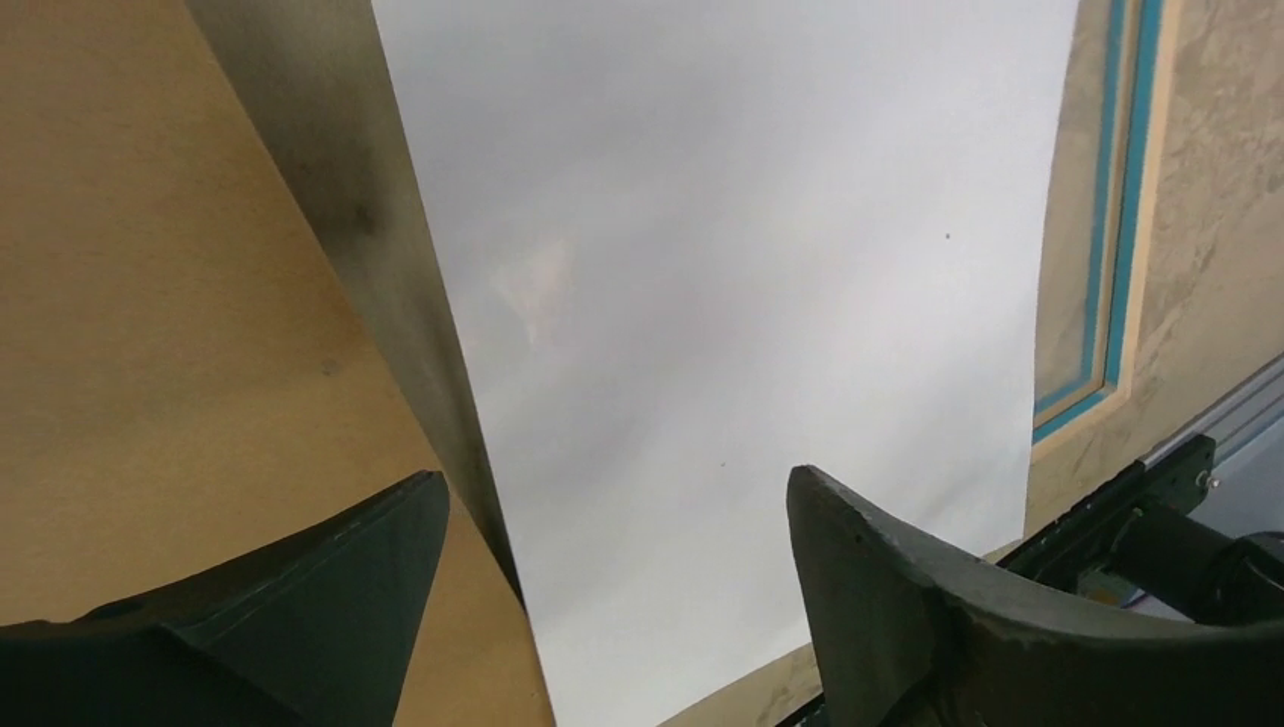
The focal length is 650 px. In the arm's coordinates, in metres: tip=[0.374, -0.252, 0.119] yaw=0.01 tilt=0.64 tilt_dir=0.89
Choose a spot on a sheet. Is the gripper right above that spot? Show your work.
Sheet: at (733, 180)
Where the gripper would land: (510, 351)
Offset right in the image: about 0.089 m
Offset up in the image: about 0.056 m
Image right, in the arm's axes = (cos(yaw), sin(yaw)) = (cos(0.01), sin(0.01)) = (1.000, 0.010)
Image up, in the arm's axes = (-sin(yaw), cos(yaw)) = (-0.010, 1.000)
Move = offset right * image right + offset up * image up = 0.089 * (1.000, 0.010) + 0.056 * (-0.010, 1.000) = (0.088, 0.057) m
Target = tip + move = (0.374, -0.252) + (0.088, 0.057) = (0.462, -0.195) m
Distance to move = sqrt(0.088^2 + 0.057^2) = 0.105 m
Lined up (within 0.02 m)? 0.105 >= 0.02, so no
